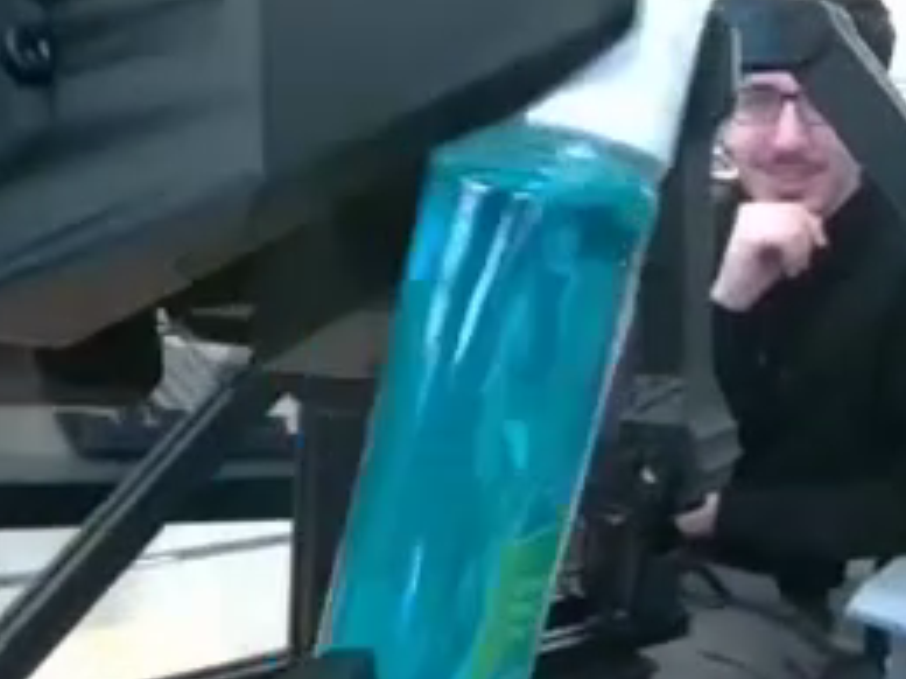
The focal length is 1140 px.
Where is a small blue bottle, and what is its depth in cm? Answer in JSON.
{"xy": [536, 211], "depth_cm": 9.8}
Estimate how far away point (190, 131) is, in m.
0.106
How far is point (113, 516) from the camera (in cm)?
60.6
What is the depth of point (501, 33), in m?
0.103
